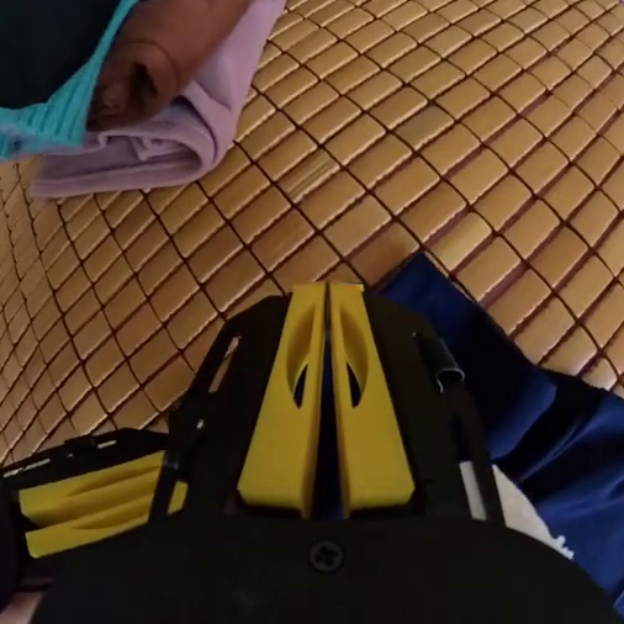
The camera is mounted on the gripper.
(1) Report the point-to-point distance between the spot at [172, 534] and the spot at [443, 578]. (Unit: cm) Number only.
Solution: 4
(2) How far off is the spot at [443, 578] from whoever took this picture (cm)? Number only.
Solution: 4
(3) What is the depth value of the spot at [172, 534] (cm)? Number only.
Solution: 5
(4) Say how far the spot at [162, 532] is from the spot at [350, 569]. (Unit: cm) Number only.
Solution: 3
